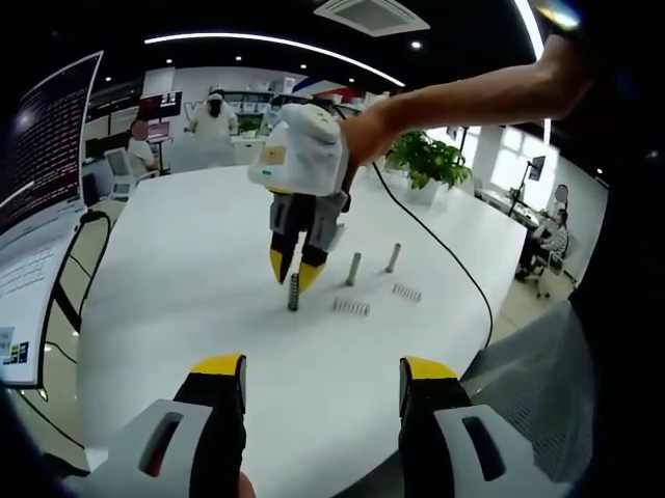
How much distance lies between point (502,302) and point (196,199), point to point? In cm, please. approx 87.3 centimeters
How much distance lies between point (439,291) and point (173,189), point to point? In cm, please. approx 88.8 centimeters
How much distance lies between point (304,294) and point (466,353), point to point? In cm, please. approx 26.9 centimeters
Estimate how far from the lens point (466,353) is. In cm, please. 26.3 centimeters from the camera.
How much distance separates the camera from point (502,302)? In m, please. That's 0.380 meters.
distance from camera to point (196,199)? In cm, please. It's roughly 57.7 centimeters from the lens.
